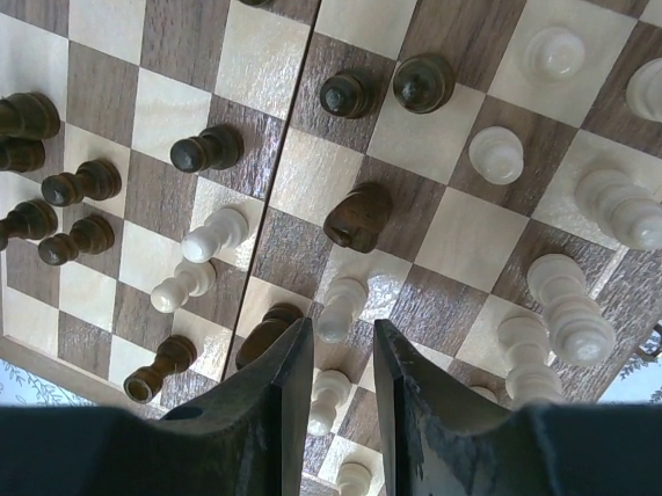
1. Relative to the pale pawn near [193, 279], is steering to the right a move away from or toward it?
away from
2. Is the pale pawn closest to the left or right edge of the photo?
left
